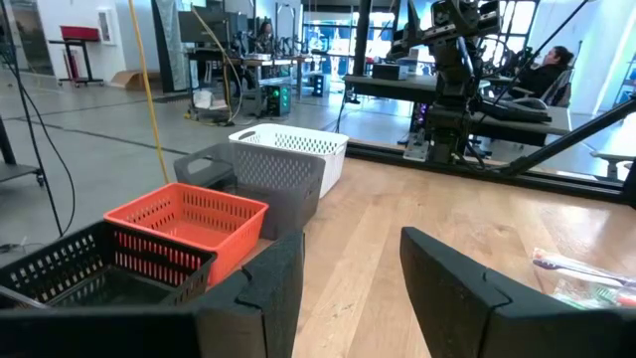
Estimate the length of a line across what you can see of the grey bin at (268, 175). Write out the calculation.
Actual size ≈ 20.3 cm
Edges: (177, 177), (317, 201)
Size in pixels = √((317 − 177)² + (201 − 177)²) = 142 px
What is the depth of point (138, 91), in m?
5.840
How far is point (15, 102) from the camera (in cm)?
405.1
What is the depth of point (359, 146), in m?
0.821
